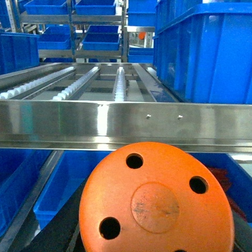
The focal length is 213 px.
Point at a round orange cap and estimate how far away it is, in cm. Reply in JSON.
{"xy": [155, 203], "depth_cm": 6.5}
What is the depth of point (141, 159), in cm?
7.0
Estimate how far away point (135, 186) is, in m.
0.07
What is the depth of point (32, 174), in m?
1.03
